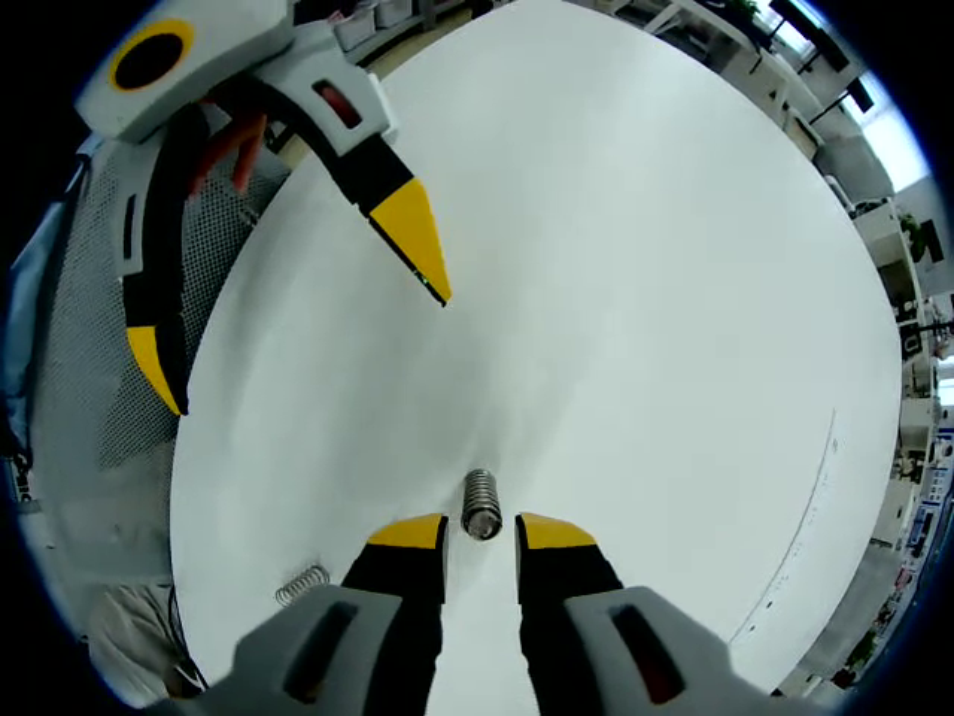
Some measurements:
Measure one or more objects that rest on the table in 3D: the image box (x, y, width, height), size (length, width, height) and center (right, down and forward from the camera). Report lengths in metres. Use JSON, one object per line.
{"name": "metal spring", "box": [461, 468, 41, 73], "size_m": [0.015, 0.014, 0.059], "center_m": [0.001, 0.064, 0.135]}

